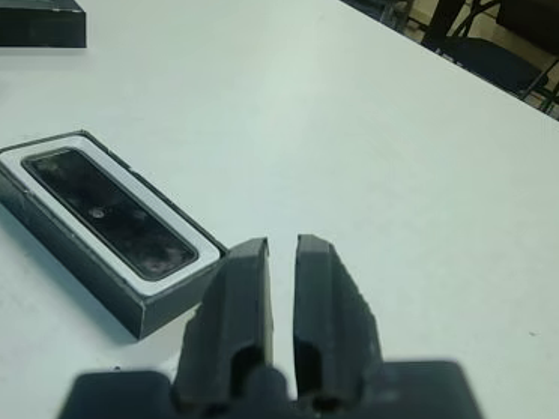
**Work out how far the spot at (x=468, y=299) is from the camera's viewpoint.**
About 24.6 cm

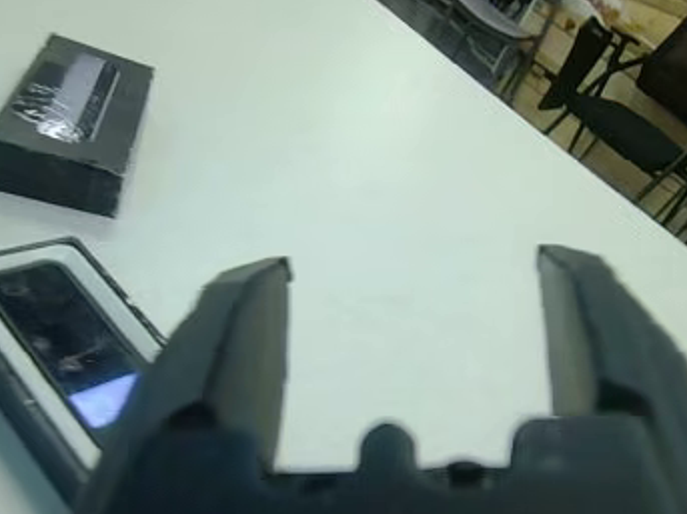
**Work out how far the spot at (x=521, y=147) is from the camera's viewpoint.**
About 59.7 cm

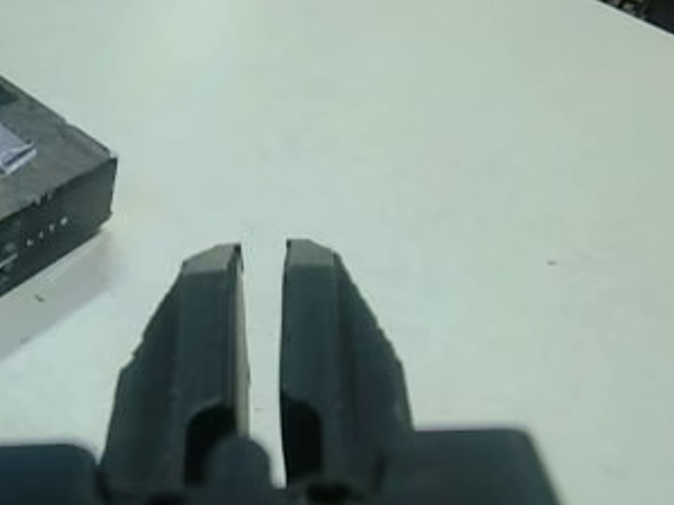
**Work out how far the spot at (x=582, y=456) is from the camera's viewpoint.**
About 19.6 cm

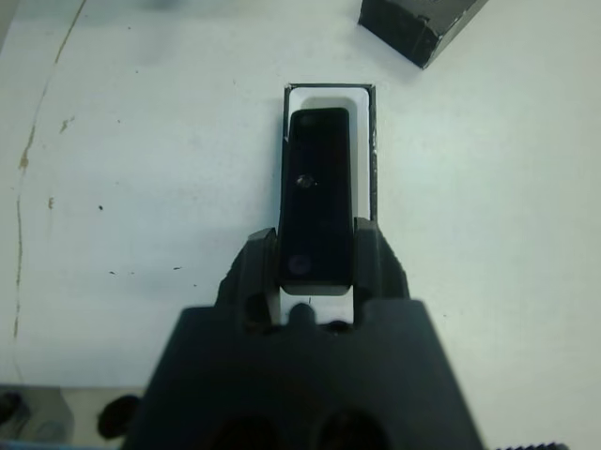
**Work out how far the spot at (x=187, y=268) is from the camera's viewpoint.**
About 15.8 cm

